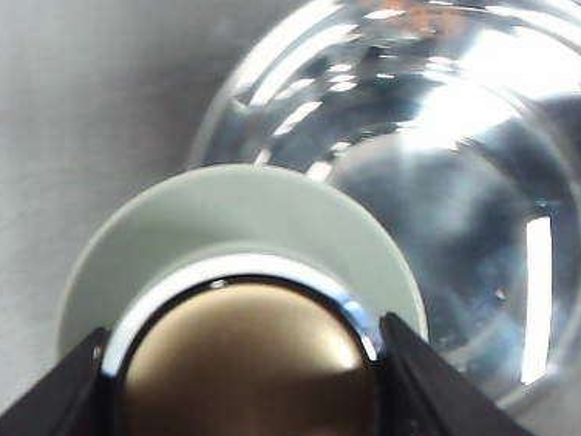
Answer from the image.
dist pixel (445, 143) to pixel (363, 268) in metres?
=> 0.303 m
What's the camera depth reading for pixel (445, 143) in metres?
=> 0.408 m
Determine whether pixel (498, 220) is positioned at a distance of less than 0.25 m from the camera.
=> No
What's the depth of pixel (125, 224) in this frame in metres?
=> 0.117 m
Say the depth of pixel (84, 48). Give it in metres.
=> 0.440 m
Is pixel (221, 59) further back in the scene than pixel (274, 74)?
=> Yes
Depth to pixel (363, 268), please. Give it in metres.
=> 0.120 m
